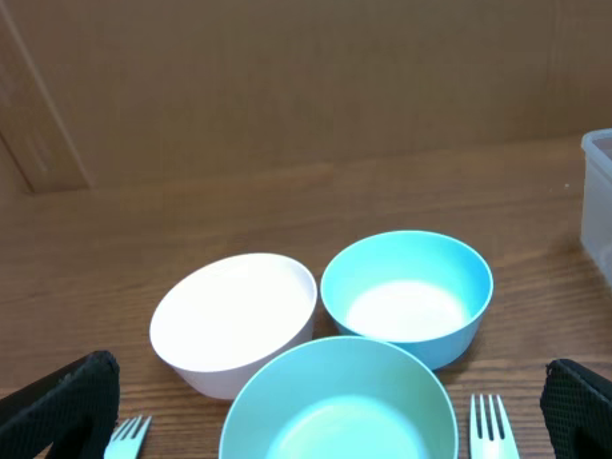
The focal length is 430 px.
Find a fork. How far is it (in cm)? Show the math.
Pixel: (491, 438)
Opposite edges: (470, 426), (510, 426)
Size in pixels = 510 - 470 = 40 px
Actual size: about 2.2 cm
Distance = focal length * actual size / size in pixels = 430 * 2.2 / 40 = 23.7 cm
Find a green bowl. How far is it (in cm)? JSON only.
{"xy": [347, 399], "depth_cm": 27.3}
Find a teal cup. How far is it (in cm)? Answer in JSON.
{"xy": [408, 279], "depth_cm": 37.0}
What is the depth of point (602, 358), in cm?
28.3
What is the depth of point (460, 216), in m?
0.451
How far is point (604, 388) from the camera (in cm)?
7.7
